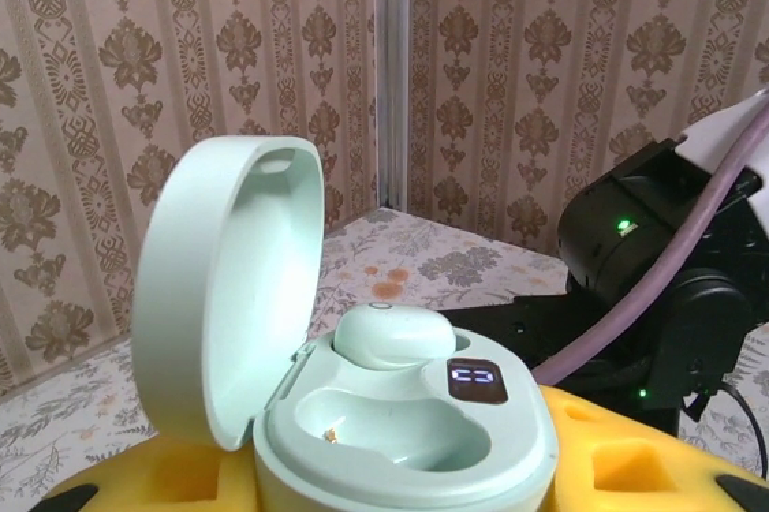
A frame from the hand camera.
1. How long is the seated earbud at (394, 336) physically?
~2.1 centimetres
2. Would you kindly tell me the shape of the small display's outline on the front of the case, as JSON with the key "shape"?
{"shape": "rounded rectangle"}
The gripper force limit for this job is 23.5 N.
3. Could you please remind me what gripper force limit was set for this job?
23.5 N
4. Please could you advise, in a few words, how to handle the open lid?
Gently, without straining its hinge.
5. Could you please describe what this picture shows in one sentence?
An open mint-green earbud case with one earbud inside is held between yellow gripper fingers, with black robotic equipment and patterned wallpaper behind it.
